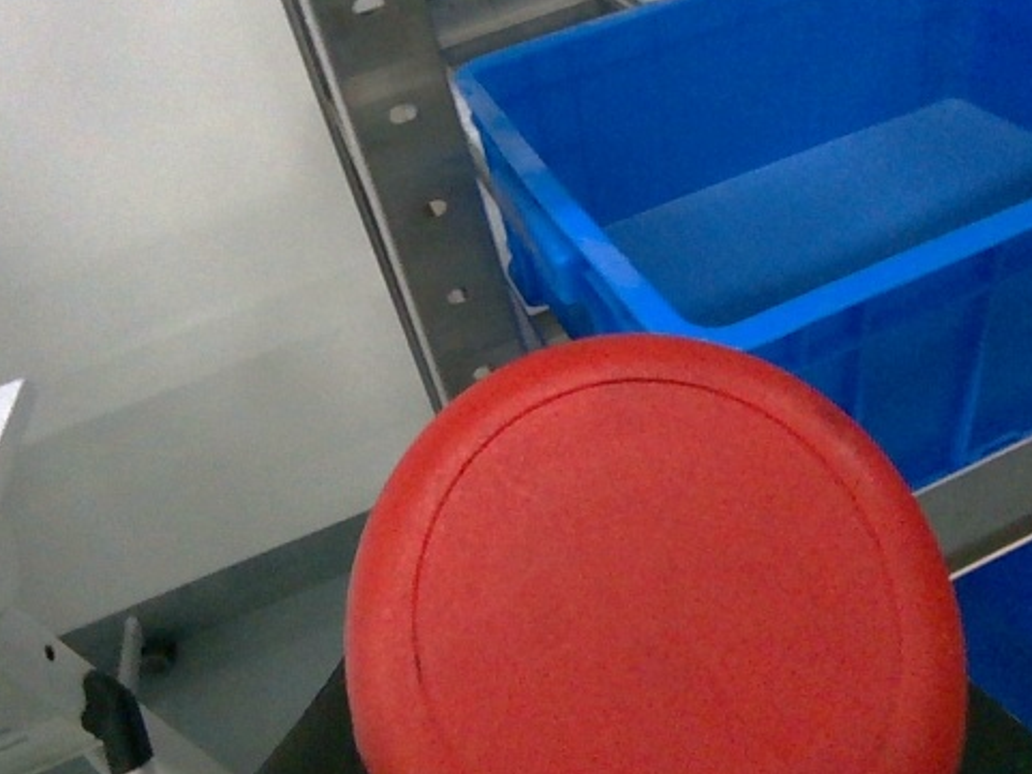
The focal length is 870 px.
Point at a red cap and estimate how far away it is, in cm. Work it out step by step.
Location: (649, 571)
Edges: (357, 566), (942, 566)
Apparent span = 942 − 357 = 585 px
Physical span ≈ 4.6 cm
Distance from the camera = focal length × physical span / apparent span = 870 × 4.6 / 585 = 6.8 cm
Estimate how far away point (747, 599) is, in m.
0.066
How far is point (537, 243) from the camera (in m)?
0.445
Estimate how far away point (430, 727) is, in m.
0.065
